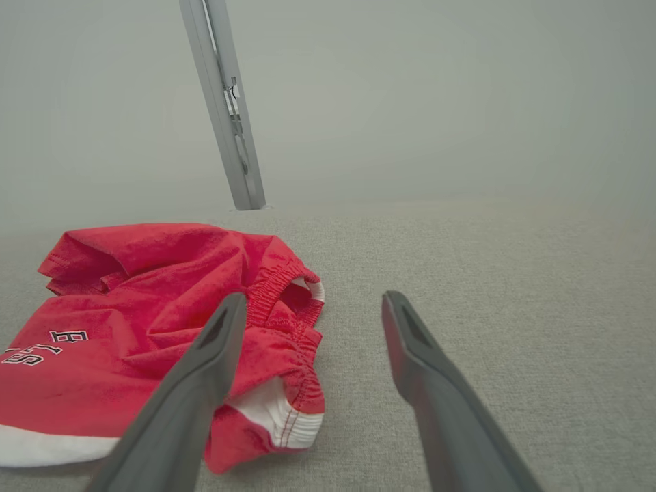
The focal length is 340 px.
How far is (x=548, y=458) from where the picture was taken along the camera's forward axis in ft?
0.558

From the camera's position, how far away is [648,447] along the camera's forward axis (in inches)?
6.74

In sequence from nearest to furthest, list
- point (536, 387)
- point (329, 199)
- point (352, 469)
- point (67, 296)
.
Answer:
point (352, 469) → point (536, 387) → point (67, 296) → point (329, 199)

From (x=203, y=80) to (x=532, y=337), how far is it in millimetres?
671

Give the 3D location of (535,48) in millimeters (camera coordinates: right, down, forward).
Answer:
(342, -326, 588)

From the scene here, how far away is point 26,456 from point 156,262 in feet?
0.485

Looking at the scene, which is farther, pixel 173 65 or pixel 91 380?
pixel 173 65

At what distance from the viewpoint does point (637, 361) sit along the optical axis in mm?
217

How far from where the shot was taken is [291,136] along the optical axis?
69.7cm

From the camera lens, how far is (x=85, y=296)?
9.96 inches

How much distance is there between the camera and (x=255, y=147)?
713 mm

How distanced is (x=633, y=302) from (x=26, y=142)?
1.052m

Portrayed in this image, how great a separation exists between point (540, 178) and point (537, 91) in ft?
0.547

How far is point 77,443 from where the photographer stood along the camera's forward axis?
16.7 centimetres

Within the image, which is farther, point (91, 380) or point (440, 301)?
point (440, 301)

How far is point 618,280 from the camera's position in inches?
11.29

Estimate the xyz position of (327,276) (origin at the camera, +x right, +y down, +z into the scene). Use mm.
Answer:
(-1, 28, 306)
